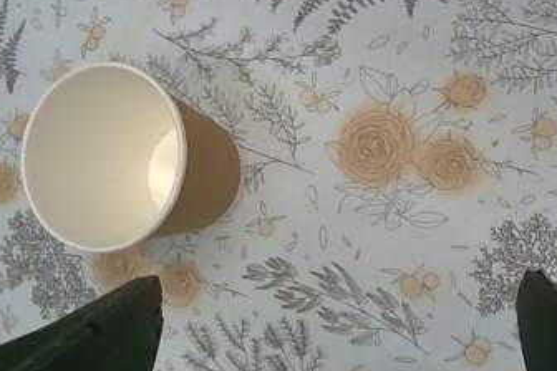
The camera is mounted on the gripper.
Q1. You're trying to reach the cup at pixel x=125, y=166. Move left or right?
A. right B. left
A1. B

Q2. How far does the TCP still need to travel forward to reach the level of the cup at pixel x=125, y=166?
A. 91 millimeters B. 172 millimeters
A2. B

